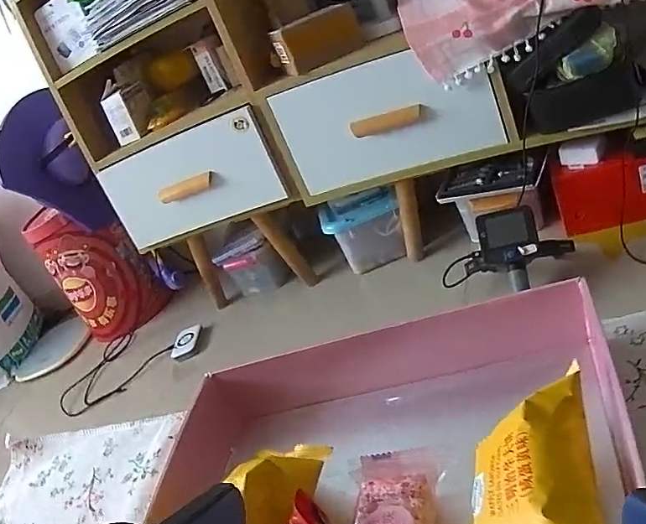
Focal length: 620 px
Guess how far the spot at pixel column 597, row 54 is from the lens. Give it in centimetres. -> approx. 83.1 cm
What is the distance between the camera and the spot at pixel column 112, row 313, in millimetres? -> approx. 1434 mm
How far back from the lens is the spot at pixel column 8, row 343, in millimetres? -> approx. 1591 mm
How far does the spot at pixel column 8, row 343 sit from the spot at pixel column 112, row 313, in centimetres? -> approx. 42.5 cm
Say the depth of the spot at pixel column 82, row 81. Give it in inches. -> approx. 45.6 in
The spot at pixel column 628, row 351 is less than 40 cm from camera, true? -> yes
